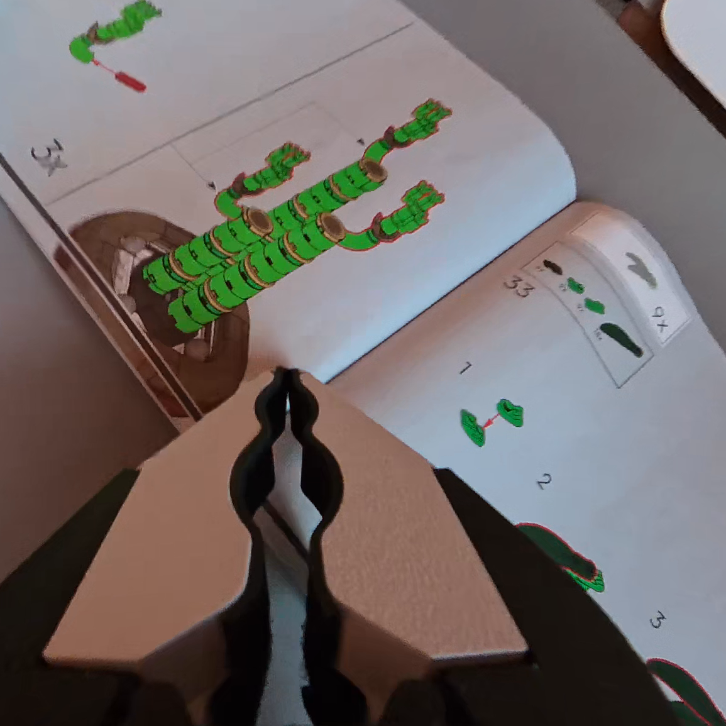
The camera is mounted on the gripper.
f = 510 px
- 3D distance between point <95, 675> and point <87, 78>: 20 cm
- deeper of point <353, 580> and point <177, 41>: point <177, 41>
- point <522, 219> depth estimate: 20 cm
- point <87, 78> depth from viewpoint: 18 cm
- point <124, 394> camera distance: 14 cm
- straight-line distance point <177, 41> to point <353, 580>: 21 cm
